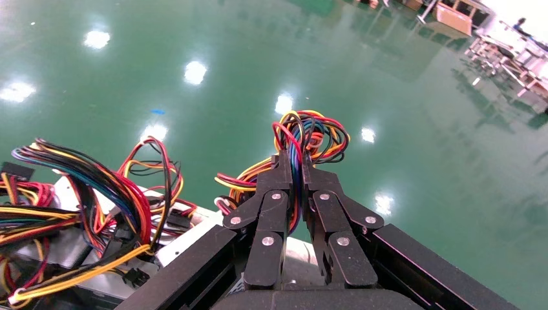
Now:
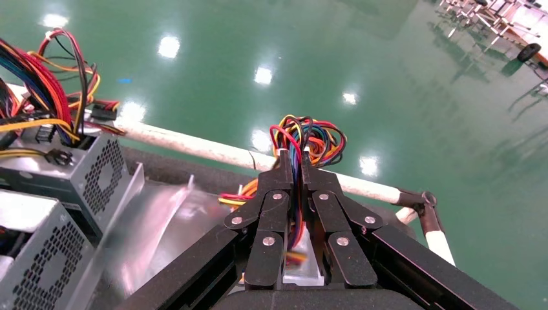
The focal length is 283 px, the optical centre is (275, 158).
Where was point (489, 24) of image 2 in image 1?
[515, 76]
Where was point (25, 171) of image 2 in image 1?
[100, 292]
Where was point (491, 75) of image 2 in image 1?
[516, 126]
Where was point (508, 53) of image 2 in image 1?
[535, 106]
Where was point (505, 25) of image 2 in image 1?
[532, 78]
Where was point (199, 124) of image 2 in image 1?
[224, 161]
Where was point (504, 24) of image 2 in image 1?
[531, 78]
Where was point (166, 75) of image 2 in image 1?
[197, 108]
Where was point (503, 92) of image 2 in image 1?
[531, 147]
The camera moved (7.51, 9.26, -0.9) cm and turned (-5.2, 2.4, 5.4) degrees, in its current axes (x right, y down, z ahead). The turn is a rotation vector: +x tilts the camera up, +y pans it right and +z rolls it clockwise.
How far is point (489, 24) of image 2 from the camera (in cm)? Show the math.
Match in image 1: (515, 76)
Lens distortion: small
Without the rotation = (515, 76) rotated by (5.2, -2.4, -5.4) degrees = (493, 29)
Shift in y = 29 - 24 = 5 px, too small to triangulate
Depth ≈ 478.2 cm
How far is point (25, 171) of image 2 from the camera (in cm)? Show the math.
Match in image 1: (100, 292)
Lens distortion: small
Without the rotation = (100, 292) rotated by (5.2, -2.4, -5.4) degrees = (103, 281)
Shift in y = 281 - 171 = 110 px
Pixels from centre = 281 - 158 = 123 px
Depth = (focal length * move down - pixels from centre * move ahead) / shift = (283 * 9.26 - 123 * (-0.9)) / 110 = (2620.58 - (-110.7)) / 110 = 2731.28 / 110 = 24.8 cm
